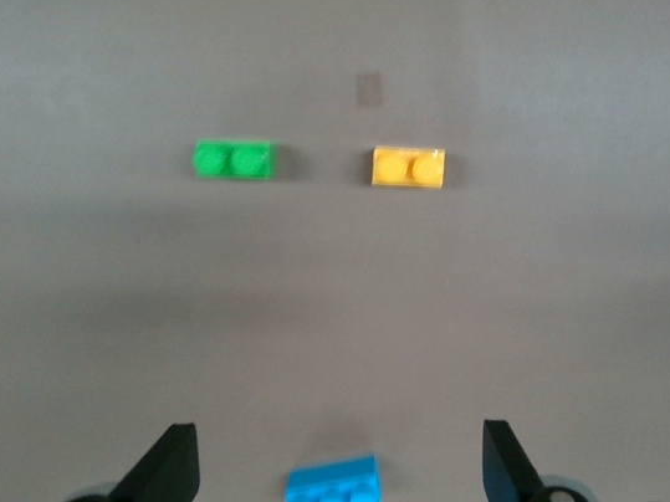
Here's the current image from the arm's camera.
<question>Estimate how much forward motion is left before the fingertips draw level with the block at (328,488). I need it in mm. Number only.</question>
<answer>304</answer>
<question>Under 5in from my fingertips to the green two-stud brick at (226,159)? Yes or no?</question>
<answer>No</answer>
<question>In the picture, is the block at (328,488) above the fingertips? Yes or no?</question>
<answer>No</answer>
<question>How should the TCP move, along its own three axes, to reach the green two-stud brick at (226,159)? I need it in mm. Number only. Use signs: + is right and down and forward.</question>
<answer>[-114, -116, 255]</answer>
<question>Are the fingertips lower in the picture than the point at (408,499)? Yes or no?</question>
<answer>No</answer>
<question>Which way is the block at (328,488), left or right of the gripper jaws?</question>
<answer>left</answer>
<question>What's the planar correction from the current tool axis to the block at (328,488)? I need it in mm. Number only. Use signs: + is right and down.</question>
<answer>[-35, 209]</answer>
